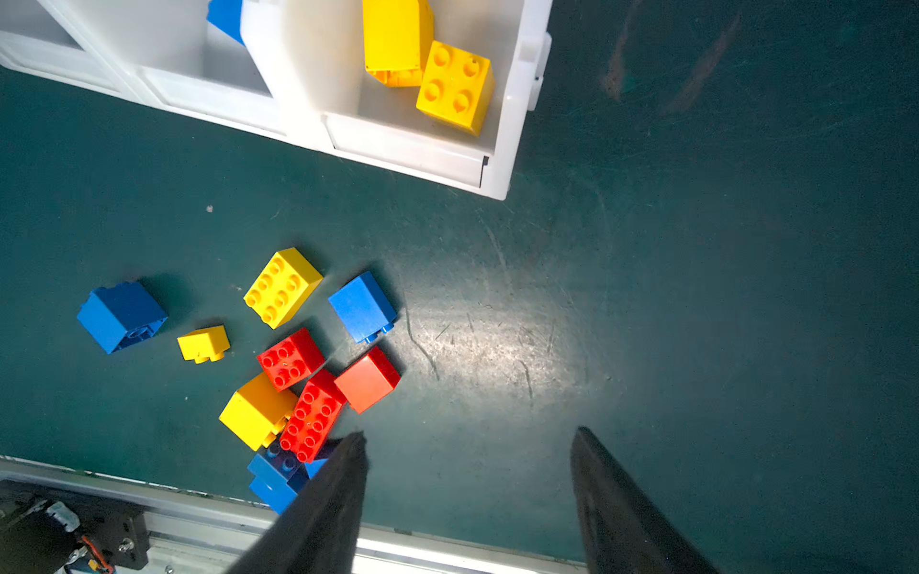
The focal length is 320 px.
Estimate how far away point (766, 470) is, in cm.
22.2
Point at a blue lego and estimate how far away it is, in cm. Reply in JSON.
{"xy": [122, 315], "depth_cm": 25.3}
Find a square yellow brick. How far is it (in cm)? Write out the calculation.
Pixel: (256, 413)
Edge pixels: (237, 391), (282, 429)
Span in pixels = sqrt((282 - 237)**2 + (429 - 391)**2) = 59 px
Physical span ~ 4.4 cm
Depth = focal length * physical span / span in pixels = 320 * 4.4 / 59 = 23.9 cm
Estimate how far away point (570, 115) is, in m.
0.199
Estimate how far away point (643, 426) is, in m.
0.229
